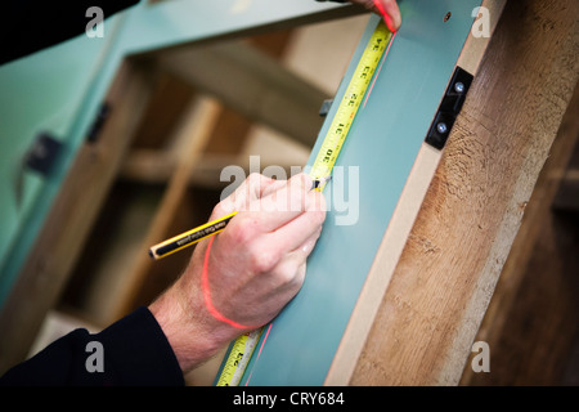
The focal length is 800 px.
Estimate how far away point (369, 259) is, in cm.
62.5
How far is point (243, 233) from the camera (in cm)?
64.6
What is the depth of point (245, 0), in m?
1.03
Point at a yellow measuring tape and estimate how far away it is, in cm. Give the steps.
Pixel: (319, 173)
Edge pixels: (227, 384), (384, 23)
Span in the image = √((384 - 227)² + (384 - 23)²) = 394 px
True span ≈ 34.4 cm
Distance from the camera = focal length × true span / span in the image = 800 × 34.4 / 394 = 69.8 cm
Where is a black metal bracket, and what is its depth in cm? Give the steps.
Pixel: (449, 108)
Edge pixels: (432, 146), (465, 71)
Span in the image = √((465 - 432)² + (146 - 71)²) = 82 px
True span ≈ 6.5 cm
Distance from the camera = focal length × true span / span in the image = 800 × 6.5 / 82 = 63.4 cm
